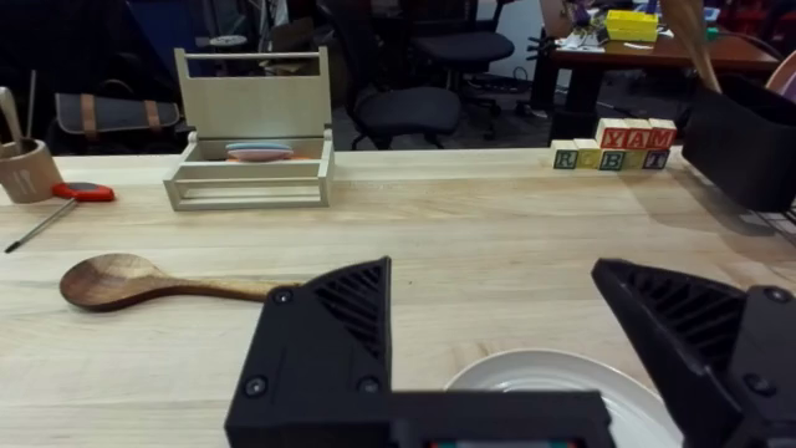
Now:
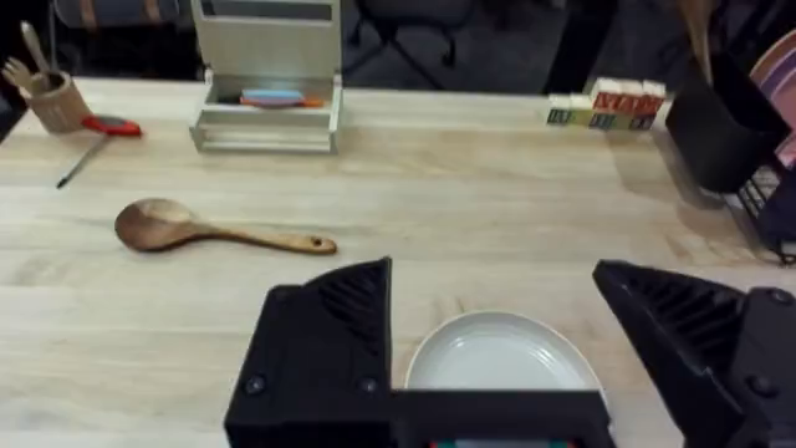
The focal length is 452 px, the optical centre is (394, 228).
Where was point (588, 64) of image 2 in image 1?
hidden
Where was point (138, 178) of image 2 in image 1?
[102, 238]
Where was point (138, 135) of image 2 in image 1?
[111, 200]
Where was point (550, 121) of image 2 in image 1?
[557, 166]
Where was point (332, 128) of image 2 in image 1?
[322, 175]
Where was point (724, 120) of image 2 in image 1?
[755, 125]
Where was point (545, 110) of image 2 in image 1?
[550, 156]
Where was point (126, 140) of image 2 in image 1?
[96, 205]
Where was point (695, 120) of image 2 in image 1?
[719, 138]
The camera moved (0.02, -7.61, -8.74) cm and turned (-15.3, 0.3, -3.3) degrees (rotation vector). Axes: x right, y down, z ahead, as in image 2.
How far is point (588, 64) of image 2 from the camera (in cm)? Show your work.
Match in image 1: hidden, so can't triangulate
Depth ≈ 174.4 cm
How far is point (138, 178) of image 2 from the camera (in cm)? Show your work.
Match in image 1: (102, 238)
Lens distortion: small
Corrected for the turn = (102, 238) rotated by (15.3, -0.3, 3.3) degrees = (92, 97)
Disparity in y = 97 − 178 = -81 px
Pixels from centre = 97 − 228 = -131 px
Depth = (focal length × move down − pixels from centre × move ahead) / disparity = (452 × (-7.61) − (-131) × (-8.74)) / (-81) = (-3439.72 − 1144.94) / (-81) = -4584.66 / (-81) = 56.6 cm
